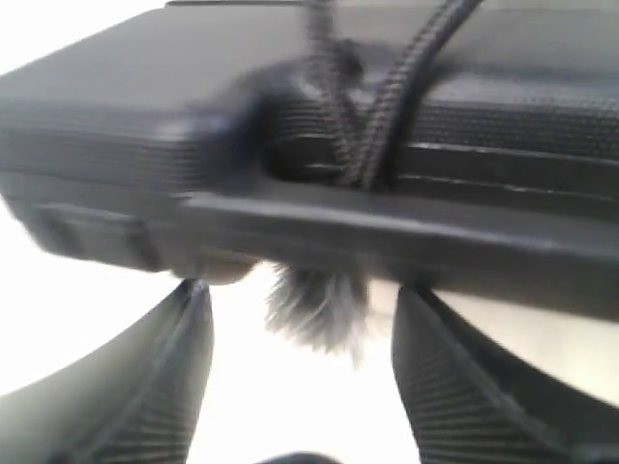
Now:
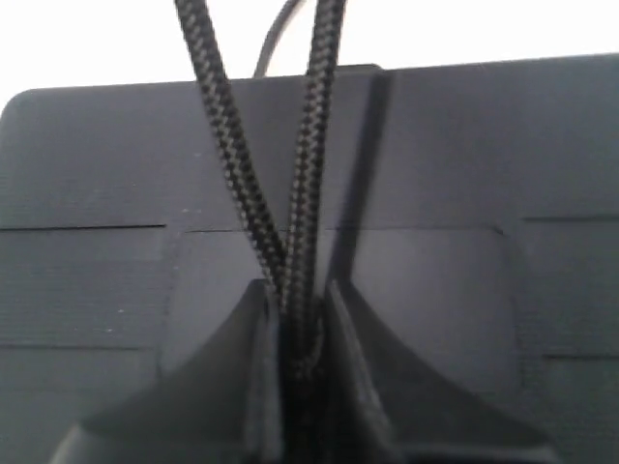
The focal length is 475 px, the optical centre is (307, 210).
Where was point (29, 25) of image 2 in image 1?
out of view
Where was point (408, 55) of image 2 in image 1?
out of view
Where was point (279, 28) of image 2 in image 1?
out of view
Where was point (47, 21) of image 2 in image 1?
out of view
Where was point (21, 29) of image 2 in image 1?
out of view
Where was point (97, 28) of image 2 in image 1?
out of view
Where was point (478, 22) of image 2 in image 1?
out of view
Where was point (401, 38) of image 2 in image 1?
out of view
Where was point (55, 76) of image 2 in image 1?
out of view
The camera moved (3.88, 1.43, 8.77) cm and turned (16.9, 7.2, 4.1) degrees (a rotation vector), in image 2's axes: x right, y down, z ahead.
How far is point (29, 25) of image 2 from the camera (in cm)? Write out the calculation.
In image 1: out of view, so can't triangulate
Estimated depth ≈ 30.9 cm
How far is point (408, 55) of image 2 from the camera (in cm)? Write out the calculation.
In image 1: out of view, so can't triangulate
Estimated depth ≈ 23.7 cm
